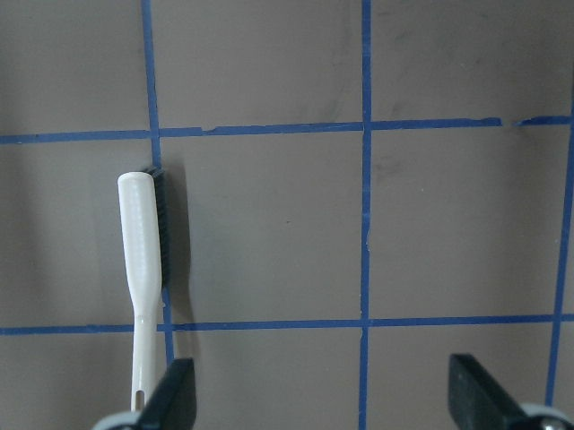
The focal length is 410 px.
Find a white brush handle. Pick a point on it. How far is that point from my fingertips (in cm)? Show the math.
Where the fingertips would meet: at (320, 367), depth ≈ 16.0 cm
White brush handle: at (136, 190), depth ≈ 43.1 cm
Ahead = object depth − fingertip depth = 43.1 − 16.0 = 27.1 cm
Right of the fingertips ≈ -17.3 cm
Down from the fingertips ≈ -8.3 cm
Straight-line distance = √(ahead² + right² + down²) = √(27.1² + (-17.3)² + (-8.3)²) = 33.2 cm
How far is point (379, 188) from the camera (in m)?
0.486
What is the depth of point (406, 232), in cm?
49.5
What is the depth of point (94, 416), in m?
0.539
